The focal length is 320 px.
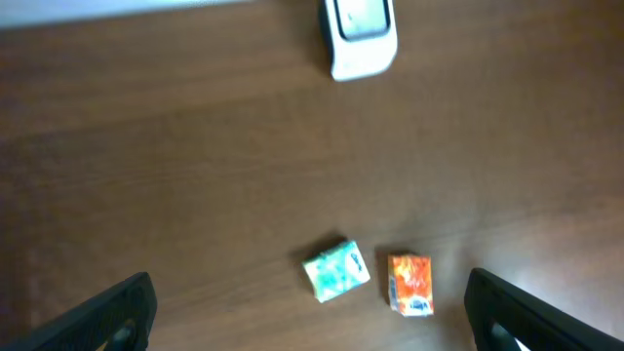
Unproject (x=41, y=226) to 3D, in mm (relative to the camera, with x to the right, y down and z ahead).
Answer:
(-340, 63, 392)

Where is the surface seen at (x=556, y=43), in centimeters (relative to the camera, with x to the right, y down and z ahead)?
(41.5, -22.6, 53.4)

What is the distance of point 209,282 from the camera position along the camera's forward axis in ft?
1.34

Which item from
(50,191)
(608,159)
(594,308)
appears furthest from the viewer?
(608,159)

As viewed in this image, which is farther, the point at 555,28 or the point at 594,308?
the point at 555,28

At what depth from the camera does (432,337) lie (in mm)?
440

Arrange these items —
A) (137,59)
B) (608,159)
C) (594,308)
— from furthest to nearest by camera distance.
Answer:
(608,159), (594,308), (137,59)

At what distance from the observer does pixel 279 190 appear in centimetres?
43.8

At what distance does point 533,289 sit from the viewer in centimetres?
47.0

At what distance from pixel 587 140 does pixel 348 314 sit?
0.48m

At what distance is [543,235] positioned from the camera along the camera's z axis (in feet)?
1.59

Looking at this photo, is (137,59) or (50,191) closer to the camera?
(50,191)

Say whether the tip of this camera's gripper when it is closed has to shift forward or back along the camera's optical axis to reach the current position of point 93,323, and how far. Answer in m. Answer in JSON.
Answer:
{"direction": "back", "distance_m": 0.026}

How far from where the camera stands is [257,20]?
1.531 ft

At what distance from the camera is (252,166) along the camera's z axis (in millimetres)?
437

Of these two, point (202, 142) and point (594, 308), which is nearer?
point (202, 142)

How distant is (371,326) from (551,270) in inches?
11.56

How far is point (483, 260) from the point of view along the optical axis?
0.47 meters

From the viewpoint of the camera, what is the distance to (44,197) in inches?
15.62

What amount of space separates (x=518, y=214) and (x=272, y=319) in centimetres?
39.7

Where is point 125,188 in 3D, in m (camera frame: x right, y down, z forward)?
(-0.245, 0.017, 0.411)

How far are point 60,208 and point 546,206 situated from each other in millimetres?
692

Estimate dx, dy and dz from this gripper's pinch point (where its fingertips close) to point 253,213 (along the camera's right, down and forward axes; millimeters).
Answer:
(-80, 16, 334)

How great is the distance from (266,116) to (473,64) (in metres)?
0.34

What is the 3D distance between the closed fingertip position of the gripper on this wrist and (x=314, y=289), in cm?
33.4

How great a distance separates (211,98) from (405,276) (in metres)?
0.36

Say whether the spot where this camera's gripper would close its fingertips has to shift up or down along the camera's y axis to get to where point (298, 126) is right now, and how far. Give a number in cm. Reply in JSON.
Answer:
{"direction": "up", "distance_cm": 10.5}
